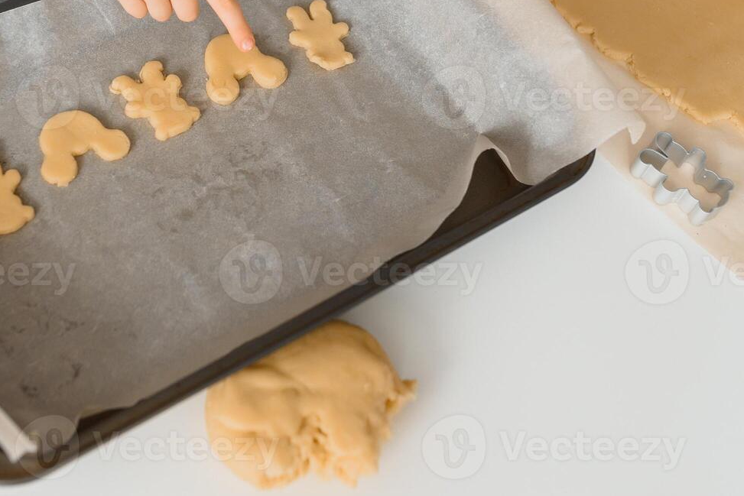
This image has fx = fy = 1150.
* **width across the metal cookie cutter at <681, 196>:** 4.0 centimeters
* **distance camera to the metal cookie cutter at <681, 196>:** 67.0 centimeters
* **the metal cookie cutter at <681, 196> size along longest axis:** 5.7 centimeters
